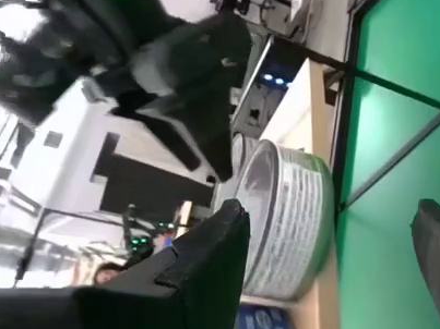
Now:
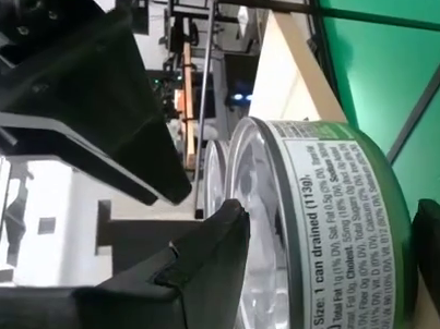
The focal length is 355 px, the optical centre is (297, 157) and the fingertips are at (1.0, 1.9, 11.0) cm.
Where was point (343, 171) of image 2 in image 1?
[306, 188]
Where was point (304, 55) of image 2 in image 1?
[319, 97]
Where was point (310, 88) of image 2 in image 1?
[313, 127]
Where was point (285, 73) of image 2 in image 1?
[304, 107]
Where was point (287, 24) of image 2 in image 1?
[316, 71]
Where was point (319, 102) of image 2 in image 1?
[315, 140]
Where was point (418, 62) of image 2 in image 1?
[411, 119]
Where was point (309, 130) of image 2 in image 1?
[298, 159]
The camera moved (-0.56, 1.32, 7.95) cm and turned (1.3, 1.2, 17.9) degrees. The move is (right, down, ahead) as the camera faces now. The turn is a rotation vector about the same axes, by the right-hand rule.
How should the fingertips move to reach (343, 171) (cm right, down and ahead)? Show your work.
Same point in image 1: (306, 188)
Lens distortion: small
Corrected for the turn = (306, 188) rotated by (-1.3, -1.2, -17.9) degrees = (309, 193)
Disparity in x = 309 - 343 = -34 px
Pixels from centre = 309 - 297 = 12 px
Depth = (focal length * move right - pixels from centre * move ahead) / disparity = (355 * (-0.56) - 12 * 7.95) / (-34) = (-198.8 - 95.4) / (-34) = -294.2 / (-34) = 8.7 cm
Right of the camera = (x - centre x) * depth / focal length = (343 - 297) * 8.7 / 355 = 1.1 cm
Down from the camera = (y - centre y) * depth / focal length = (171 - 157) * 8.7 / 355 = 0.3 cm
Offset = (right, down, depth) - fingertips = (1.1, 0.3, 8.7) - (1.0, 1.9, 11.0) = (0.1, -1.6, -2.3) cm
Would closing now pinch that exact spot? no
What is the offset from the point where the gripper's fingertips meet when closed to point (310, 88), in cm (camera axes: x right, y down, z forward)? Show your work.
Same point in image 1: (313, 127)
Lens distortion: small
Corrected for the turn = (313, 127) rotated by (-1.3, -1.2, -17.9) degrees = (297, 133)
Disparity in y = 133 - 88 = 45 px
Pixels from centre = 133 - 157 = -24 px
Depth = (focal length * move down - pixels from centre * move ahead) / disparity = (355 * 1.32 - (-24) * 7.95) / 45 = (468.6 - (-190.8)) / 45 = 659.4 / 45 = 14.7 cm
Right of the camera = (x - centre x) * depth / focal length = (310 - 297) * 14.7 / 355 = 0.5 cm
Down from the camera = (y - centre y) * depth / focal length = (88 - 157) * 14.7 / 355 = -2.9 cm
Offset = (right, down, depth) - fingertips = (0.5, -2.9, 14.7) - (1.0, 1.9, 11.0) = (-0.5, -4.8, 3.7) cm
Would closing now pinch that exact spot? no
